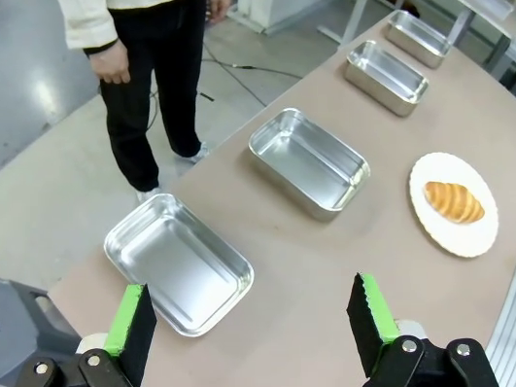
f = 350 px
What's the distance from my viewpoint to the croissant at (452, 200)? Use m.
About 0.544 m from the camera.
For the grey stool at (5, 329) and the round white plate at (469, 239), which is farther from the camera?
The grey stool is the farther one.
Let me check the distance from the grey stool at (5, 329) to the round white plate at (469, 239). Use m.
I get 1.153 m.
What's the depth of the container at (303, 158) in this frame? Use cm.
Estimated at 60.3 cm.
